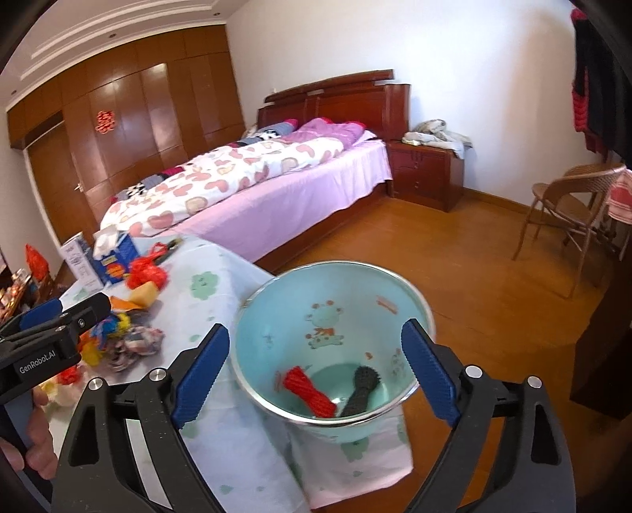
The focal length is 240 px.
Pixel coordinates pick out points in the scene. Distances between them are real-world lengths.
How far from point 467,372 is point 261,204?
1.16 meters

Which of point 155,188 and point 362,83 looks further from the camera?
point 362,83

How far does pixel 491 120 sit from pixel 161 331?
2.12 m

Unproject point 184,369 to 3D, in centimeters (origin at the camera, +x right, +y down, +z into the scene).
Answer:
(-4.6, 4.0, 7.3)

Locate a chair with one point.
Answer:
[569,208]

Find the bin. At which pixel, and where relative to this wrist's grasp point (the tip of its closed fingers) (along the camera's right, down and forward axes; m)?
[276,315], offset (-0.052, 0.044, 0.207)

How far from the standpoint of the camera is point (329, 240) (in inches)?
59.55

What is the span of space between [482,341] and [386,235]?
2.905ft

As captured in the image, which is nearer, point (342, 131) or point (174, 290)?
point (174, 290)

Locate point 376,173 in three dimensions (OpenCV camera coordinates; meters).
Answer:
(0.470, -0.633, 1.687)

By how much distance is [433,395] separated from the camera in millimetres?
71

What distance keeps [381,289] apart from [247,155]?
1435 mm

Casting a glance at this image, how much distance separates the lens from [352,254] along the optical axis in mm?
1366

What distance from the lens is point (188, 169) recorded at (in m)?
1.58

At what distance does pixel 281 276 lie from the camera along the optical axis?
1.070 feet

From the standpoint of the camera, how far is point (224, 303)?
0.28 m

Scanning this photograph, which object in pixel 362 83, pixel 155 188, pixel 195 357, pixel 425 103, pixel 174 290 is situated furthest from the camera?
pixel 362 83

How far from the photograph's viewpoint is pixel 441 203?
5.159 feet

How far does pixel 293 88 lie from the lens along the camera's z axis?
7.454ft
